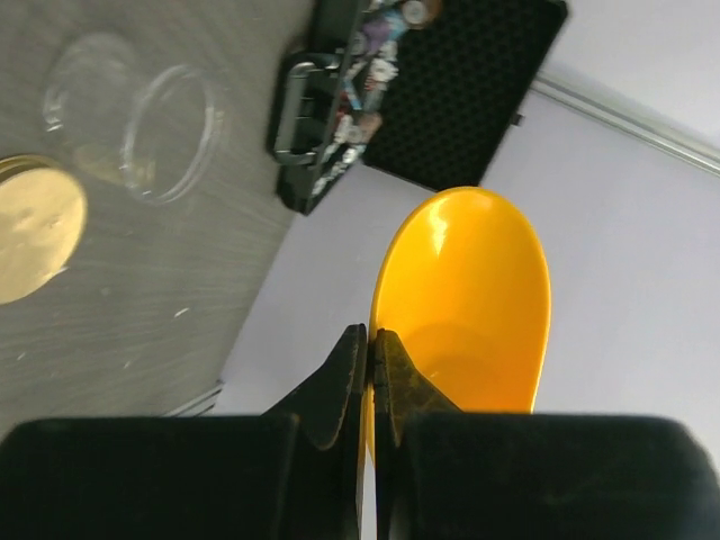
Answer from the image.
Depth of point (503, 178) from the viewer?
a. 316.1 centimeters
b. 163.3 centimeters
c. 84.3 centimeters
c
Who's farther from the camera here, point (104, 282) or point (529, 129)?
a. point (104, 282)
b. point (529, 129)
b
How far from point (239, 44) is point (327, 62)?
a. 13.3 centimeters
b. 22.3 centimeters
a
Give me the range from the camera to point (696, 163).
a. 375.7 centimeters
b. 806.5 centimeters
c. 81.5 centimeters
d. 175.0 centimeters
c
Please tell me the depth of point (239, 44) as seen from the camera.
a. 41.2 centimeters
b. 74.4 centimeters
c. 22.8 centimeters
a
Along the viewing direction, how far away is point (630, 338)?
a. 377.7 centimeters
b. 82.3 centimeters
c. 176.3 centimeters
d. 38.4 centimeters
b
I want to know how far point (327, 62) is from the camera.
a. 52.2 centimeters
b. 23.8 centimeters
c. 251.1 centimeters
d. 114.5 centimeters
a
